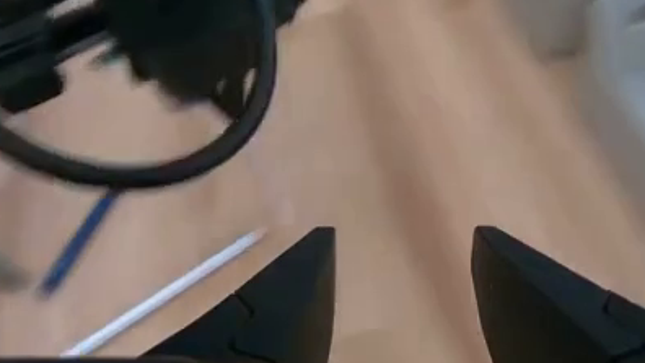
Input: Is distance camera to pixel <416, 67> smaller than 68 cm? True or false?
Output: True
Input: Looking at this photo, what's the depth of pixel <95, 306>? No need to be exact. Answer in a sentence.
Output: That's 32 cm.
Input: Of the two, pixel <425, 64> and pixel <204, 227>, which one is farther back? Answer in a sentence.
Output: Pixel <425, 64> lies farther out.
